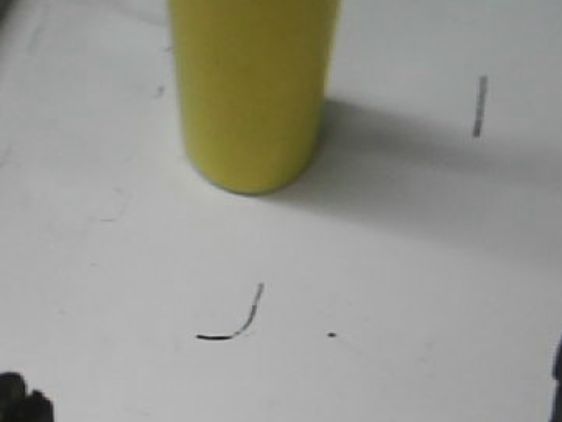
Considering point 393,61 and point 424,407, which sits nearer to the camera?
point 424,407

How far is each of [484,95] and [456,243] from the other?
0.085 m

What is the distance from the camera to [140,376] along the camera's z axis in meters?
0.306

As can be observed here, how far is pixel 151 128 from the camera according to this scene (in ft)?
1.182

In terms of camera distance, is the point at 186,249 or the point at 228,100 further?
the point at 186,249

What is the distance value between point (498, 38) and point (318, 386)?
21.0 centimetres

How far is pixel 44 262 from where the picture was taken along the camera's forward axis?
12.78 inches

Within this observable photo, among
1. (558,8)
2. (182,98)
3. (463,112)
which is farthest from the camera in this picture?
(558,8)

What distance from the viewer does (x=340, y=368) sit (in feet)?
1.030

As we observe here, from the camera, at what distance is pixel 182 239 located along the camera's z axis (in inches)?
13.19

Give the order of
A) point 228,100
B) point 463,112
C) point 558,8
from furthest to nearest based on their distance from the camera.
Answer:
1. point 558,8
2. point 463,112
3. point 228,100

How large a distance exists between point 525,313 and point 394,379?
0.217ft

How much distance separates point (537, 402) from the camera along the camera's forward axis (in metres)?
0.313

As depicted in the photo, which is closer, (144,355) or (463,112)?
(144,355)

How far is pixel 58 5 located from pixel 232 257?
0.536 ft

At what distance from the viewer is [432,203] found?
35.4cm

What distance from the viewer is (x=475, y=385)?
0.315 m

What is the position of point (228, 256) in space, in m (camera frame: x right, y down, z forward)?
(-0.023, 0.020, 0.333)

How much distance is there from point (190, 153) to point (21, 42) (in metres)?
0.109

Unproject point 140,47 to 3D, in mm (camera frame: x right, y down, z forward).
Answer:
(-70, -81, 381)

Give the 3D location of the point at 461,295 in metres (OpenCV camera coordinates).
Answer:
(0.078, 0.037, 0.333)

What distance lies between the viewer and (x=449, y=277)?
0.337 meters
